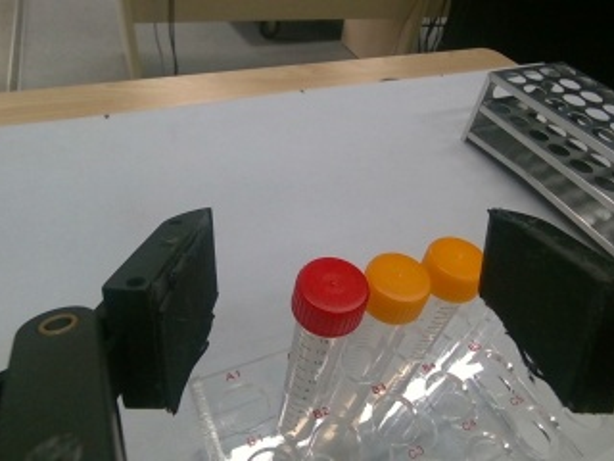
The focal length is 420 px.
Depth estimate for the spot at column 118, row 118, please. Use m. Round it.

I'd say 0.38 m.

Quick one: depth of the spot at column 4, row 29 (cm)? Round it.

It's about 200 cm away.

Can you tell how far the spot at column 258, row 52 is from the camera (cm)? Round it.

Somewhere near 213 cm.

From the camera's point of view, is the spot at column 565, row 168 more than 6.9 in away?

Yes

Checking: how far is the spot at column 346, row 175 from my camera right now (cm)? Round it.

About 36 cm from the camera.

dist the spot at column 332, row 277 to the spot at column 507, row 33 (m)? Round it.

Best guess: 1.46 m.

